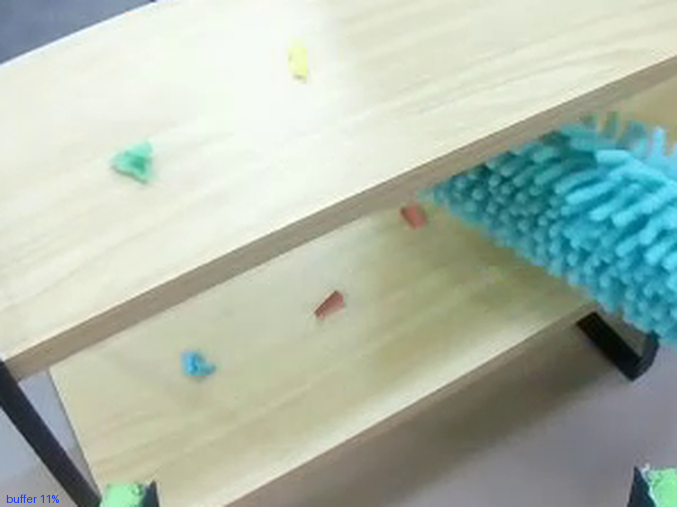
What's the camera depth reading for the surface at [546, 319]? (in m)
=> 0.502 meters
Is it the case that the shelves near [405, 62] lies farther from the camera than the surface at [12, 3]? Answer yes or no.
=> no
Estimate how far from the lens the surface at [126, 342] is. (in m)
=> 0.522 meters
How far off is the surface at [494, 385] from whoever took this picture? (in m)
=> 0.658 meters
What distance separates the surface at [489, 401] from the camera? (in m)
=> 0.647 meters
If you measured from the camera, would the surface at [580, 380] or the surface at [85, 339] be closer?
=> the surface at [85, 339]
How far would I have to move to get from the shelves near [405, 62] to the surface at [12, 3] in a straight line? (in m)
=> 2.880 meters
